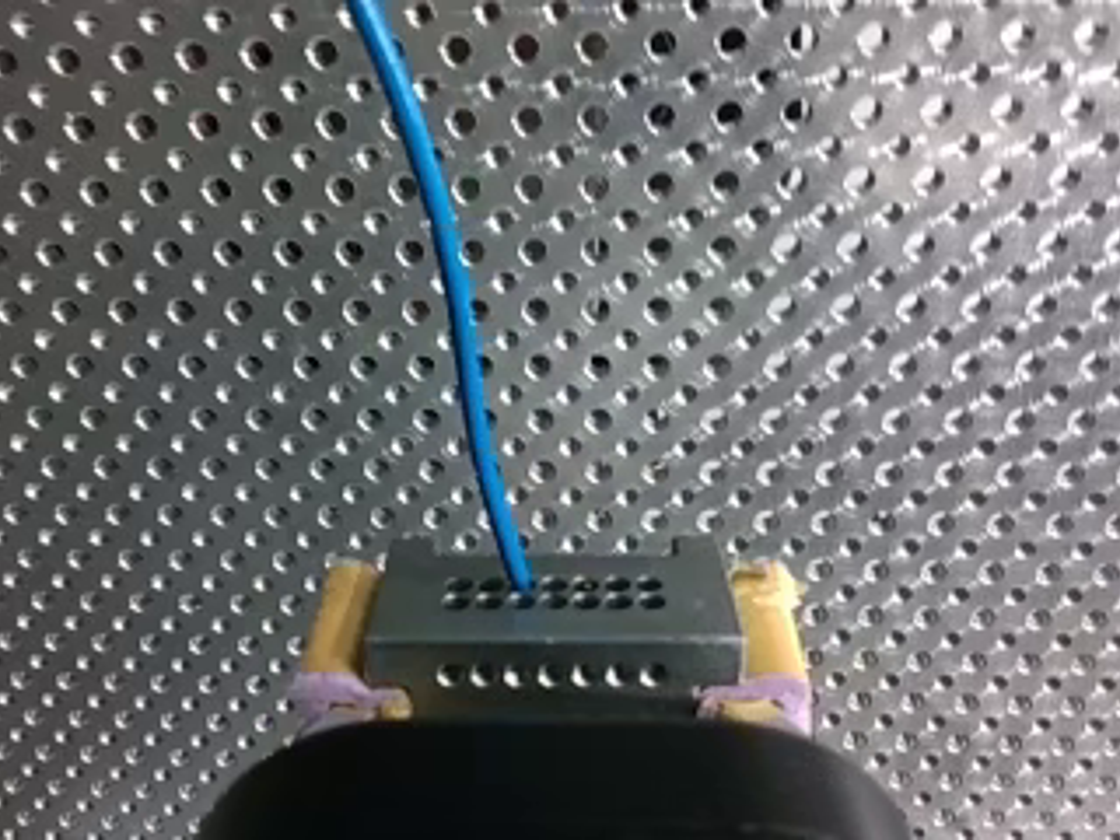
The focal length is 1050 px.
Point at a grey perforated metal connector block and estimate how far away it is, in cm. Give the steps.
Location: (603, 645)
Edge pixels: (369, 630), (740, 630)
Size in pixels = 740 - 369 = 371 px
Actual size: about 3.9 cm
Depth = focal length * actual size / size in pixels = 1050 * 3.9 / 371 = 11.0 cm
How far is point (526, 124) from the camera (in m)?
0.322
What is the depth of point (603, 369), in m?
0.358
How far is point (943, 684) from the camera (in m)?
0.404
